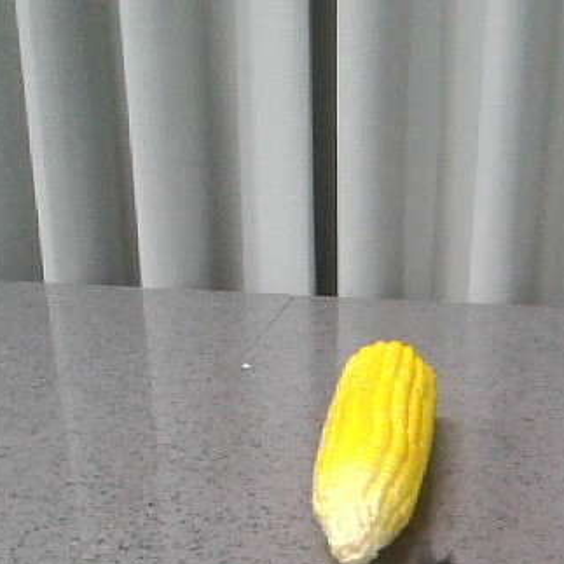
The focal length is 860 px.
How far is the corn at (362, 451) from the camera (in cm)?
35.4
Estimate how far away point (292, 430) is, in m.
0.460
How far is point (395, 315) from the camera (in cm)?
70.1
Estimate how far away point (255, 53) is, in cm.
69.7
